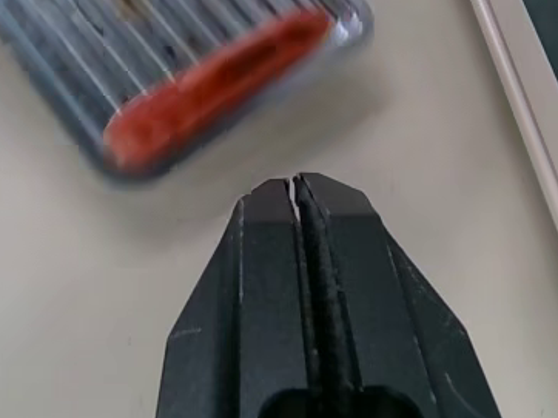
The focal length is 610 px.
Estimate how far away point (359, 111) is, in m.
0.275
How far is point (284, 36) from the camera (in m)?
0.224
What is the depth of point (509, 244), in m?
0.249
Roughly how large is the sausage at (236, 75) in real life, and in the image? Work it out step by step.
Real span ≈ 10.0 cm
Endpoints: (106, 154), (331, 19)
Span in the image = √((331 - 106)² + (154 - 19)²) = 262 px
